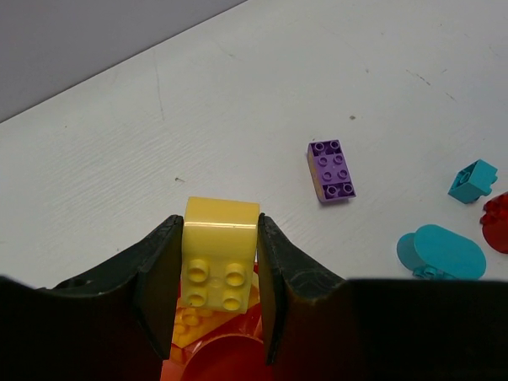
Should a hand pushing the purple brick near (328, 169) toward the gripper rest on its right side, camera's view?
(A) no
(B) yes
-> (B) yes
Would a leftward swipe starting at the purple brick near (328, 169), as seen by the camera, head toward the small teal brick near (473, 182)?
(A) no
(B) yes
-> (A) no
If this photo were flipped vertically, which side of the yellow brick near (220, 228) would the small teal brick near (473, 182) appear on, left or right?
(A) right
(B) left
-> (A) right
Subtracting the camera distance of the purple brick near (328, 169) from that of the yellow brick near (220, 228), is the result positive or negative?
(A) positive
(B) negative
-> (B) negative
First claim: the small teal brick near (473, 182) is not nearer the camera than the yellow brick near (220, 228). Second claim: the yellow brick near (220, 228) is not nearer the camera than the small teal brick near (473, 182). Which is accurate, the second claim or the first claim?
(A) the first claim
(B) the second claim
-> (A) the first claim
